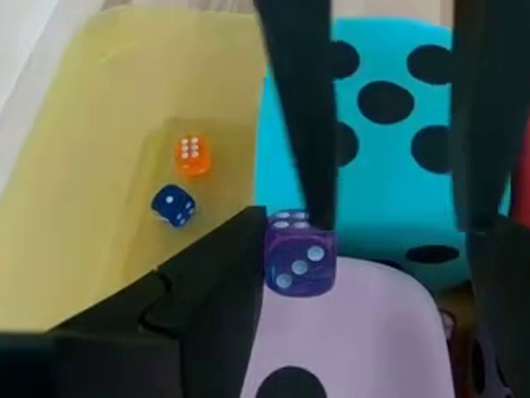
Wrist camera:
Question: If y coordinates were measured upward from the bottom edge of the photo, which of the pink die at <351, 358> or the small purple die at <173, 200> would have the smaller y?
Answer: the pink die

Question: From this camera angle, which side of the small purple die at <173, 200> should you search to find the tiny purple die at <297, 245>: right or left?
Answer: right

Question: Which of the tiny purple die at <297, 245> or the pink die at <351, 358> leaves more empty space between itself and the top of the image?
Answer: the pink die

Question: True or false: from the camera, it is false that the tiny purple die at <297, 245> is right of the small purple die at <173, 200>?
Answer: false

